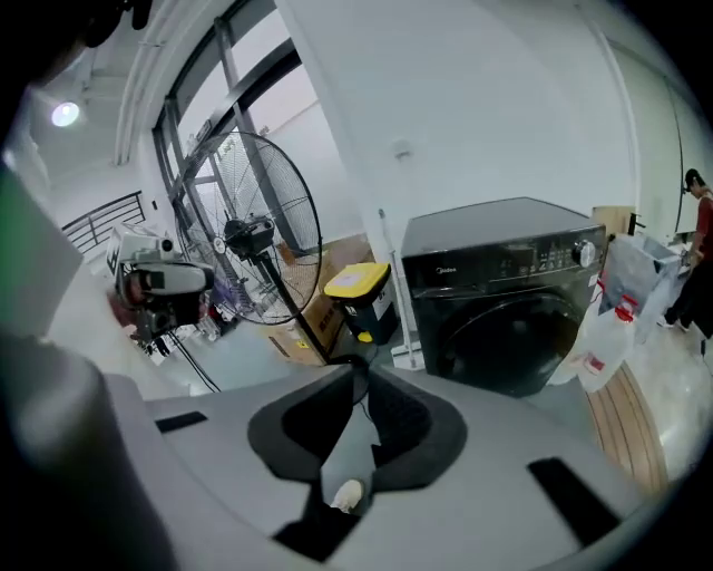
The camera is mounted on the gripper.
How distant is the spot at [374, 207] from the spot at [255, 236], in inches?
28.9 inches
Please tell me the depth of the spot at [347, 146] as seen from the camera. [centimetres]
86.9 centimetres
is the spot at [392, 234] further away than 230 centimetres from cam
No
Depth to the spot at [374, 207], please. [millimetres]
1025 millimetres
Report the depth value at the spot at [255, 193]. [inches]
60.6 inches
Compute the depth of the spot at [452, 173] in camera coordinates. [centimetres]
79.0 centimetres
